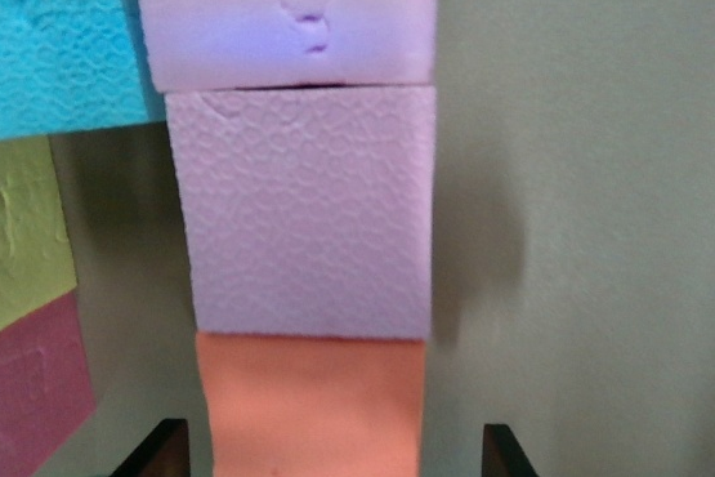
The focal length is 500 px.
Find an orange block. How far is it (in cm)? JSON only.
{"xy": [317, 417], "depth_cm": 13.4}
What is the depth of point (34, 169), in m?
0.170
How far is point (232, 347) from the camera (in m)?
0.129
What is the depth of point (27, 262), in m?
0.169
